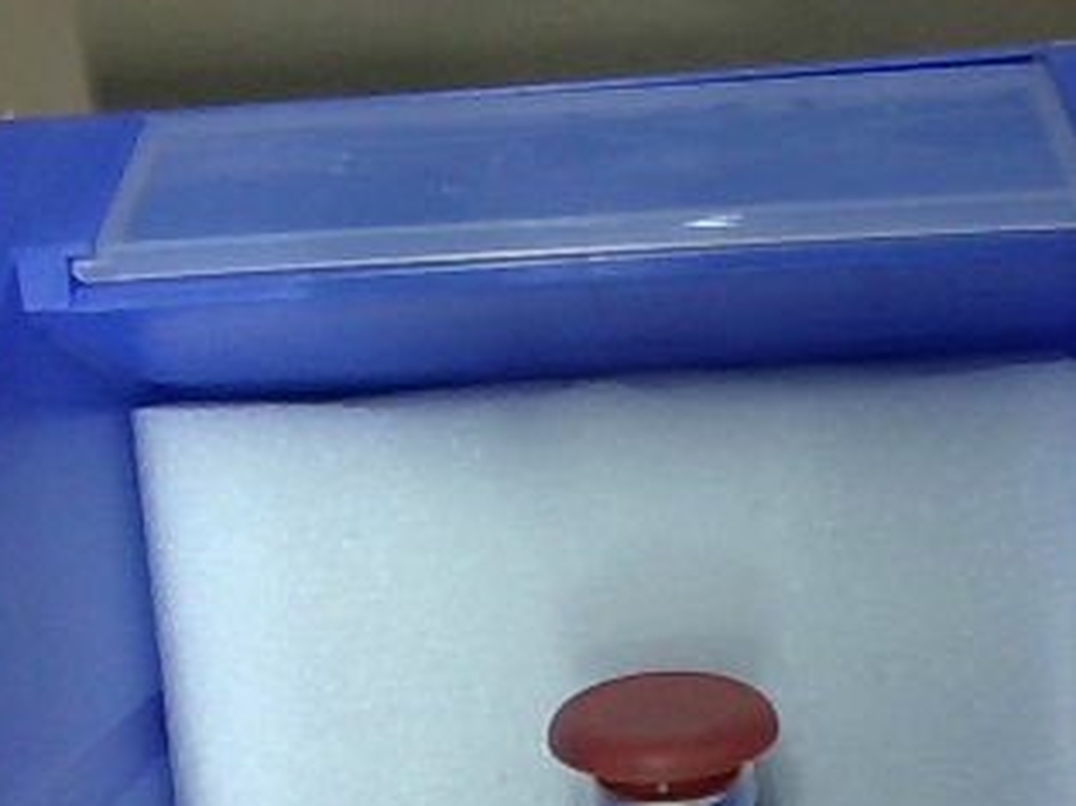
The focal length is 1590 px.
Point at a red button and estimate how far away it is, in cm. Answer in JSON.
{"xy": [642, 732], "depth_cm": 25.9}
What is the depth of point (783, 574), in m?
0.282
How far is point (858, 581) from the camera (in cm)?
28.1
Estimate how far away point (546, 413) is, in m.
0.280
